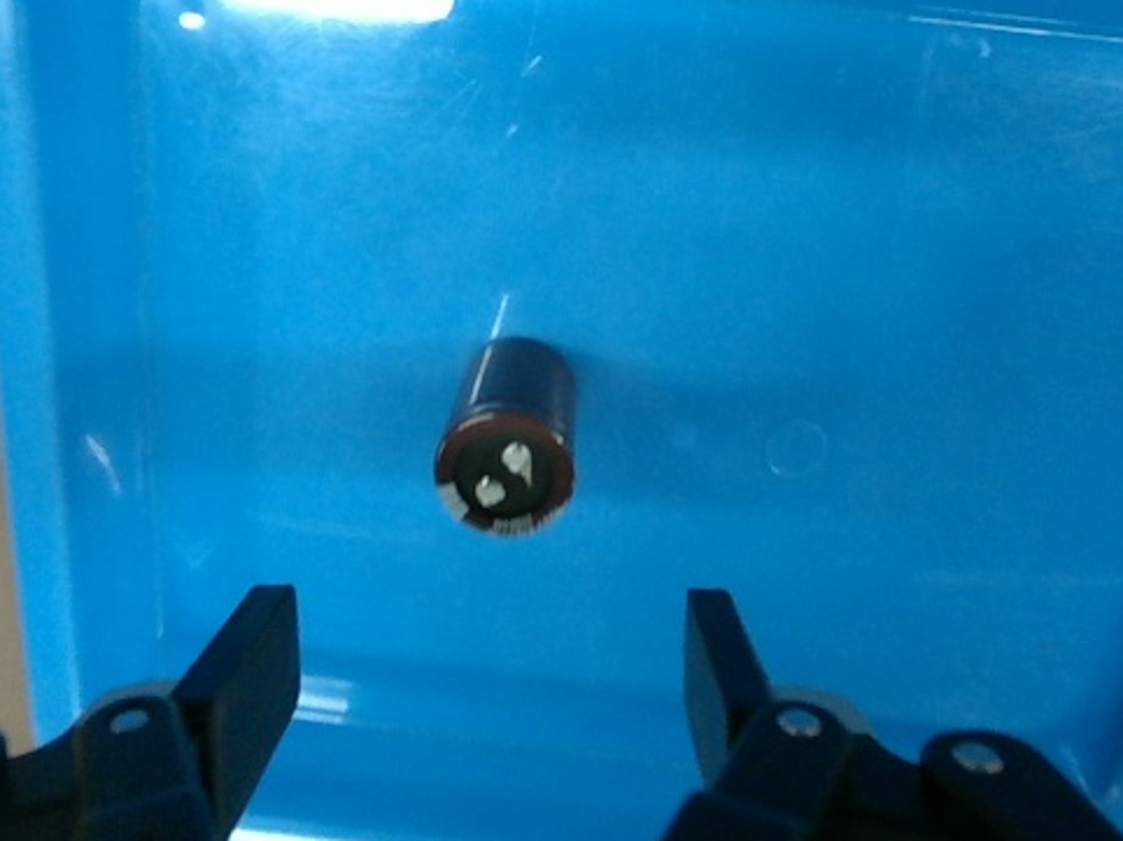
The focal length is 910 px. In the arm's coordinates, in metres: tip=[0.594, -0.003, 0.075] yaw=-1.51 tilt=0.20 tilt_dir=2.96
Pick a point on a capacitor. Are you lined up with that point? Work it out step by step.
Capacitor: at (509, 441)
Going straight down, the gripper lands at: (521, 466)
Offset right in the picture ≈ 0.002 m
Offset up in the picture ≈ 0.028 m
Picture right, in the arm's axes = (cos(yaw), sin(yaw)) = (cos(-1.51), sin(-1.51)) = (0.061, -0.998)
Picture up, in the arm's axes = (-sin(yaw), cos(yaw)) = (0.998, 0.061)
Move = offset right · picture right + offset up · picture up = 0.002 · (0.061, -0.998) + 0.028 · (0.998, 0.061) = (0.028, 0.000) m
Goal = tip + move = (0.594, -0.003) + (0.028, 0.000) = (0.622, -0.003) m
Length of the move = √(0.028² + 0.000²) = 0.028 m
Lined up (within 0.02 m)? 0.028 ≥ 0.02, so no
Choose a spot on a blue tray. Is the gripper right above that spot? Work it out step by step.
Blue tray: at (912, 99)
Going straight down, the gripper lands at: (521, 466)
Offset right in the picture ≈ 0.093 m
Offset up in the picture ≈ 0.095 m
Picture right, in the arm's axes = (cos(yaw), sin(yaw)) = (cos(-1.51), sin(-1.51)) = (0.061, -0.998)
Picture up, in the arm's axes = (-sin(yaw), cos(yaw)) = (0.998, 0.061)
Move = offset right · picture right + offset up · picture up = 0.093 · (0.061, -0.998) + 0.095 · (0.998, 0.061) = (0.100, -0.087) m
Goal = tip + move = (0.594, -0.003) + (0.100, -0.087) = (0.694, -0.090) m
Length of the move = √(0.100² + (-0.087)²) = 0.133 m
Lined up (within 0.02 m)? 0.133 ≥ 0.02, so no
